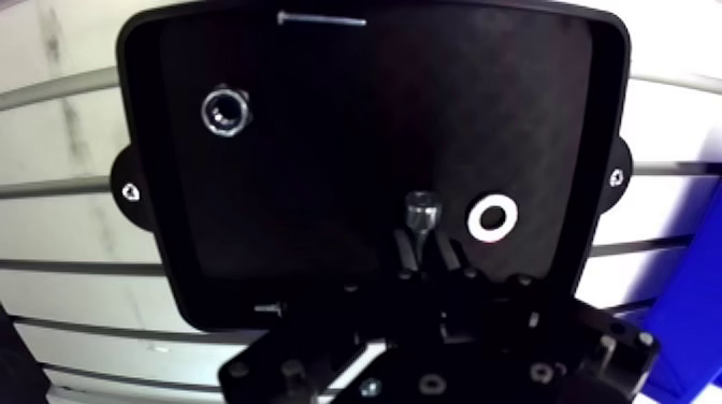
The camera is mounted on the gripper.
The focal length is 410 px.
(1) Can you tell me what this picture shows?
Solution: A dark gripper reaches into a black tray holding a few small metal parts and a pale ring, with the tray resting on a light slotted surface.
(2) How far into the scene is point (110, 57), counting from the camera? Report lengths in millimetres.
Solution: 144
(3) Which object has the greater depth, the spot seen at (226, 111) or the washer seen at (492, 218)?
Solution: washer
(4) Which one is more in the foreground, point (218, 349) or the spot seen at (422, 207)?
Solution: spot seen at (422, 207)
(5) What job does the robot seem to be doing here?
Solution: Picking up small metal hardware
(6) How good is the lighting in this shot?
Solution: The contrast is harsh, with the pale surface very bright and the dark areas lacking detail.
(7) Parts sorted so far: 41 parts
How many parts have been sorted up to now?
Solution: So far, 41 parts have been sorted.
